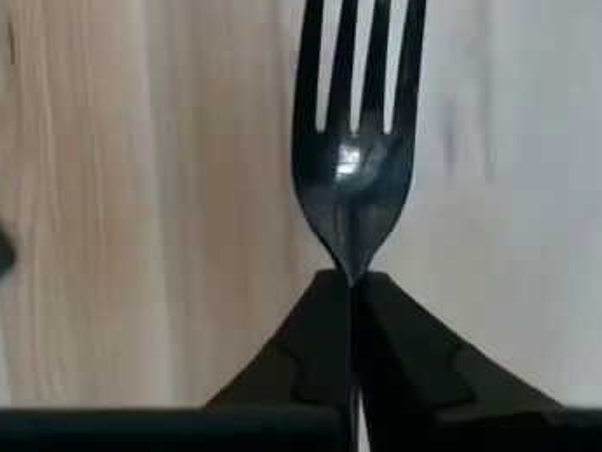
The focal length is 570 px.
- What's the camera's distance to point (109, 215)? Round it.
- 14 cm
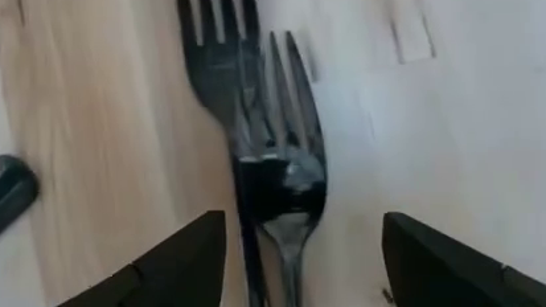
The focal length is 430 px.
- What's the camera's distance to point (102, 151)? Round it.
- 12 cm
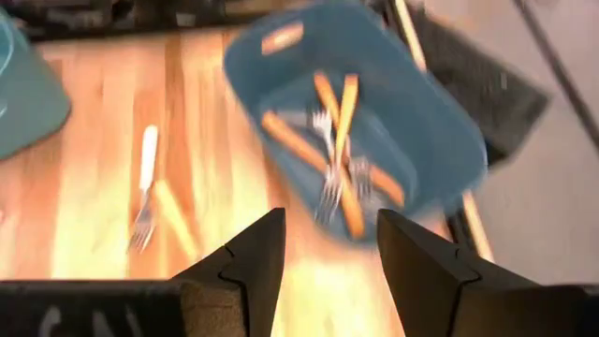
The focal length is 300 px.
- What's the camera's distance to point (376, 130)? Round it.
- 44 cm
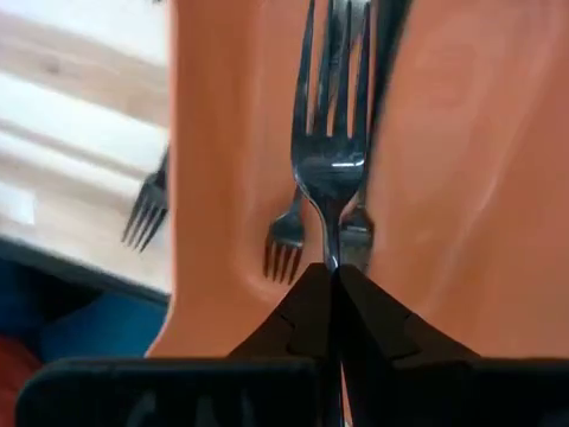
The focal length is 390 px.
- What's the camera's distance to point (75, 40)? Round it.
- 23 cm
